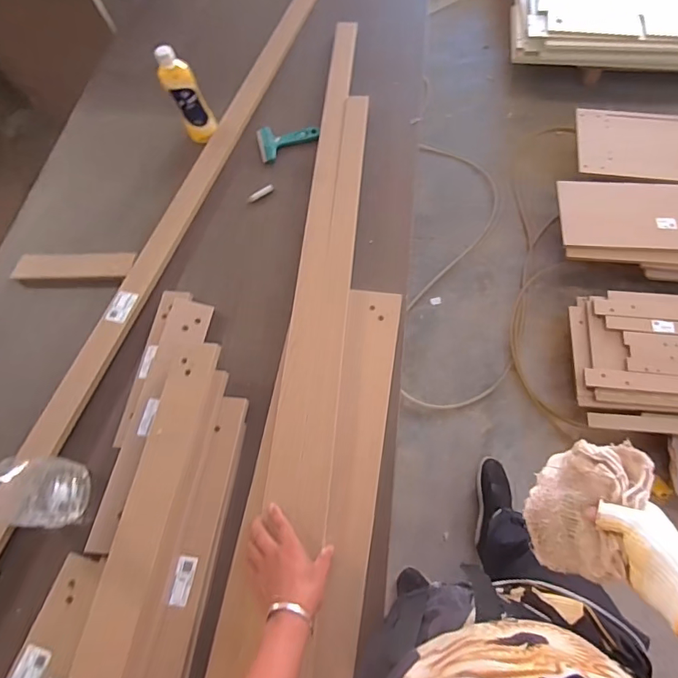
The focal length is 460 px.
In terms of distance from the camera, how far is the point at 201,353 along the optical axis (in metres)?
0.805

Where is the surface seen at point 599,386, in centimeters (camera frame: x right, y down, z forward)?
(72.6, 12.9, 121.7)

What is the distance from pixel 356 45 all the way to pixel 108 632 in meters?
1.247

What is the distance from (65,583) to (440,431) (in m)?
0.941

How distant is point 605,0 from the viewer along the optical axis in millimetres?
1517

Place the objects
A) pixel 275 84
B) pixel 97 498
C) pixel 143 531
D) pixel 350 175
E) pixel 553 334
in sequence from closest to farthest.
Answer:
pixel 143 531
pixel 97 498
pixel 350 175
pixel 275 84
pixel 553 334

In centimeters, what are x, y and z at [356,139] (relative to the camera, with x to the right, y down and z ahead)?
(4.0, -44.3, 97.4)

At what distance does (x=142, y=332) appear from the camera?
901mm

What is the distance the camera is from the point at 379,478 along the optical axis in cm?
75.9

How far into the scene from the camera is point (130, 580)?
0.695m

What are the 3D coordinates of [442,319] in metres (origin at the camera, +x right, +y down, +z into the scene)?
(0.345, -0.070, 1.475)

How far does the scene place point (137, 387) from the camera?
2.763 feet

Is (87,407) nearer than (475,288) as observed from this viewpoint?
Yes

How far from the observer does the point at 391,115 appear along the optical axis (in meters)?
0.998

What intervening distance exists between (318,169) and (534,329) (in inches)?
34.66

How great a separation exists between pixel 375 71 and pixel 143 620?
3.713 ft

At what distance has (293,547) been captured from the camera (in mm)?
665

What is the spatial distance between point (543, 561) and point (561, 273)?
1144 mm

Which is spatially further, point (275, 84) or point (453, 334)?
point (453, 334)

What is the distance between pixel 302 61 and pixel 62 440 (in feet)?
3.244

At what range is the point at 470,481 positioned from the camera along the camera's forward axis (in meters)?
1.331

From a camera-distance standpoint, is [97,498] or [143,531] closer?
[143,531]

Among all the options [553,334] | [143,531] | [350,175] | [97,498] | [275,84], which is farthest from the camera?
[553,334]
